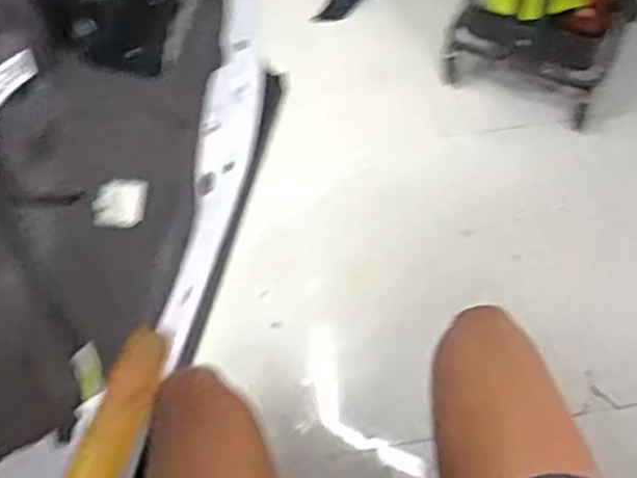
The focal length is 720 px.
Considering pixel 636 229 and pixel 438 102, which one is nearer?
pixel 636 229

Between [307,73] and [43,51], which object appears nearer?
[43,51]

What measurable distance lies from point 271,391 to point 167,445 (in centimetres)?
63.7

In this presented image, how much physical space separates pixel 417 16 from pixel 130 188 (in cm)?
136.0

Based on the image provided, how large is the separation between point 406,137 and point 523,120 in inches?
10.25

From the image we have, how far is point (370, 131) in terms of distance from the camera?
5.028 ft

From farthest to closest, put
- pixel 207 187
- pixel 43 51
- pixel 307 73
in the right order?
pixel 307 73, pixel 207 187, pixel 43 51

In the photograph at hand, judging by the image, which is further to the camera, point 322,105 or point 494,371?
point 322,105

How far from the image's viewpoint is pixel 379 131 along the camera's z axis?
153.5 cm

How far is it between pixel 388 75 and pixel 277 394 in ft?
2.291

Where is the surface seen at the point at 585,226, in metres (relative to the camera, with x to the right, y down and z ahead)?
(0.553, -0.034, 1.499)

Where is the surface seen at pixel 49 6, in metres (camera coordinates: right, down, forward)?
(-0.179, -0.155, 0.465)

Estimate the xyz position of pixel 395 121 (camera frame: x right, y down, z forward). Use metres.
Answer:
(0.167, -0.259, 1.533)

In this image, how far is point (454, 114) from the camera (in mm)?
1601

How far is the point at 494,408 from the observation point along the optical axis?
68.3cm

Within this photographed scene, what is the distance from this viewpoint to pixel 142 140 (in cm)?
65.5

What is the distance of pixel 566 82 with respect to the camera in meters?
1.488

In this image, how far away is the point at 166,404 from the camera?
67.0cm

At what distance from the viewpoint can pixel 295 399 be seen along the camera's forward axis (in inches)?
50.77

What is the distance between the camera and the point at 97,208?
0.467 m

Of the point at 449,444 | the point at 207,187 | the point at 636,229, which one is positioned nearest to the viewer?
the point at 449,444

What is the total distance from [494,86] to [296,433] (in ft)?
2.738

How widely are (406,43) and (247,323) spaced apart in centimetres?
75.2
